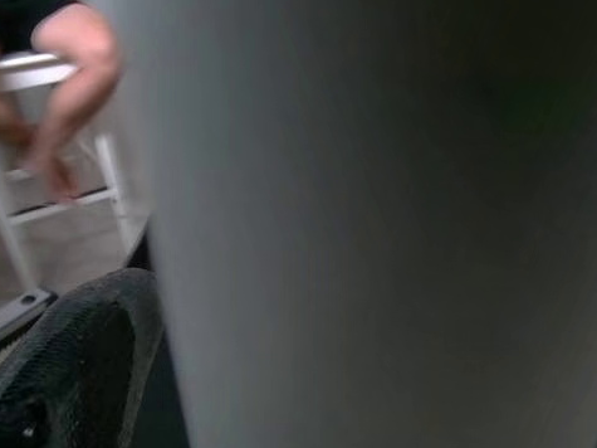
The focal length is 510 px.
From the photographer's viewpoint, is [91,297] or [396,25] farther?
[91,297]

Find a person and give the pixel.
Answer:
(3,42)

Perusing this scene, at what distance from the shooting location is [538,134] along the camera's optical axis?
5.2 cm

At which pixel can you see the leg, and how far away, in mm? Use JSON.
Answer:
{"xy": [405, 219], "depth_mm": 57}

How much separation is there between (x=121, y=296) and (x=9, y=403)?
0.074ft

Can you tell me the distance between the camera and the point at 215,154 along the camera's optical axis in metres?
0.063

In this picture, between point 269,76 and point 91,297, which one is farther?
point 91,297

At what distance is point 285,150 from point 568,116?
0.029m

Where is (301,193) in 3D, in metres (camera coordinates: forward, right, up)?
(0.060, 0.000, 0.004)

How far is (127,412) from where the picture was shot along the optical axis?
74 millimetres

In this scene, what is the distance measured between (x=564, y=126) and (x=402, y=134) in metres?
0.016

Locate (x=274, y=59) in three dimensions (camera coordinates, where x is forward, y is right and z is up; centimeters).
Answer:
(5.6, -0.3, 1.8)

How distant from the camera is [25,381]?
0.233 ft

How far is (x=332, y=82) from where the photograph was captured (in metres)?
0.056

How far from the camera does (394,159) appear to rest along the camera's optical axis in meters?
0.058

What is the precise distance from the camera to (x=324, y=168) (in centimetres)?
5.9

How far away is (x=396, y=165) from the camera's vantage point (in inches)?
2.28
